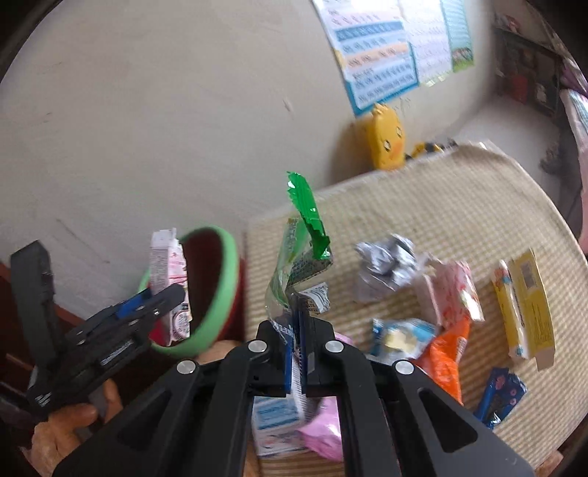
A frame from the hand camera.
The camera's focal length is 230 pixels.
Prompt: How far is pixel <432, 349> from me, looking through this camera?
Response: about 15.9 centimetres

Prompt: Given pixel <419, 271> and pixel <283, 339>, return the one closer to the camera.
Response: pixel <283, 339>

Prompt: Is pixel <120, 221> at a shallower depth than pixel <288, 416>? Reply YES or NO.
Response: NO

